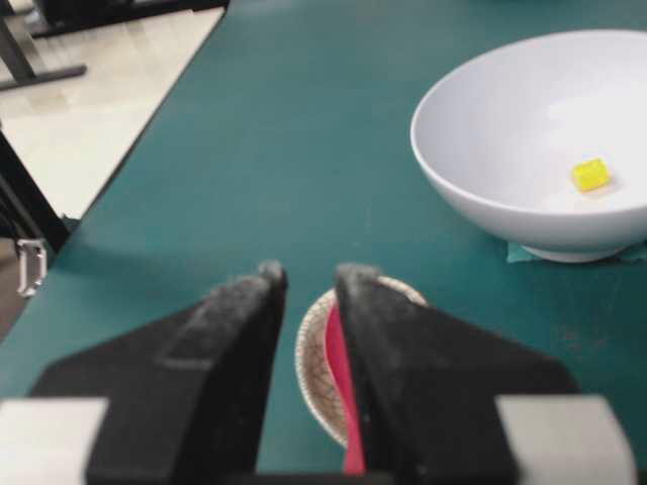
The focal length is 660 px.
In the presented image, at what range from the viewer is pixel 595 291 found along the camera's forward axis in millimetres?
295

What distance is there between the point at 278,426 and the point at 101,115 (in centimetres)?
159.2

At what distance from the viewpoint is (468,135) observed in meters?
0.347

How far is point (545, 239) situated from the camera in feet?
0.871

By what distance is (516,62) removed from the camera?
0.352 metres

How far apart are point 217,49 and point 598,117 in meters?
0.387

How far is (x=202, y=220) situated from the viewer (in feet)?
1.352

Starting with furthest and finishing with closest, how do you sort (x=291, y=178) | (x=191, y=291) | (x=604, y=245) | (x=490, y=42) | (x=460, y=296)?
1. (x=490, y=42)
2. (x=291, y=178)
3. (x=191, y=291)
4. (x=460, y=296)
5. (x=604, y=245)

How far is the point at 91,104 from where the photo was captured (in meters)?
1.788

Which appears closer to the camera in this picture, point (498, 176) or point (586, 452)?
point (586, 452)

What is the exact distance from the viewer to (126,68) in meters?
1.928

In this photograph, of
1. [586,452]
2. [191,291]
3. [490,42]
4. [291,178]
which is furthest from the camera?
[490,42]

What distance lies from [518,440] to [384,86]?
0.438 meters

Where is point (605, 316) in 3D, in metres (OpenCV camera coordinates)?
(0.123, 0.028, 0.283)

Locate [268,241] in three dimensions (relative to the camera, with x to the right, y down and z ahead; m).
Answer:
(-0.029, -0.006, 0.379)

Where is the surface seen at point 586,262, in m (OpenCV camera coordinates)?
(0.126, 0.005, 0.308)

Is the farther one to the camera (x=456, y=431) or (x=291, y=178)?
(x=291, y=178)

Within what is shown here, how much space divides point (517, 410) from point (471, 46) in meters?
0.467

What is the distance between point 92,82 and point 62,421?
6.590 ft

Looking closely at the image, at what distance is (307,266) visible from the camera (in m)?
0.356

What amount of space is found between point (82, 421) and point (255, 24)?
2.046 feet

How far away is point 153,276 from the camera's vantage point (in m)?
0.382

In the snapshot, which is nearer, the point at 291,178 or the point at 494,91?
the point at 494,91
